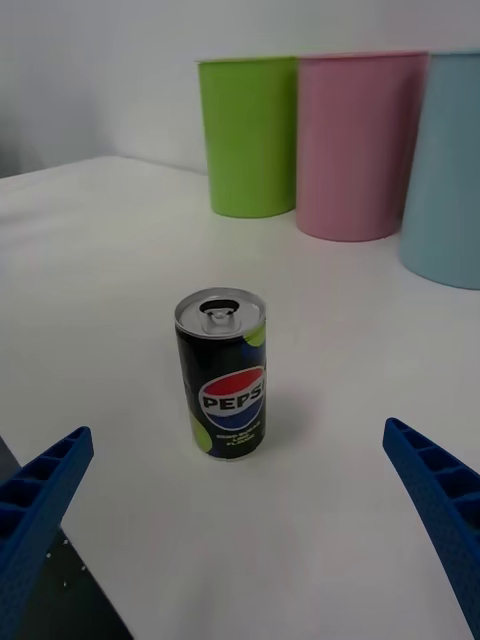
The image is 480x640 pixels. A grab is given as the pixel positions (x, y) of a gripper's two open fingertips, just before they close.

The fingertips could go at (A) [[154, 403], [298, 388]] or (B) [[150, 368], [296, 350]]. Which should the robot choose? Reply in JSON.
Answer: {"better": "B", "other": "slips"}

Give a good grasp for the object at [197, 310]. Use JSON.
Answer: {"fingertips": [[161, 356], [284, 347]]}

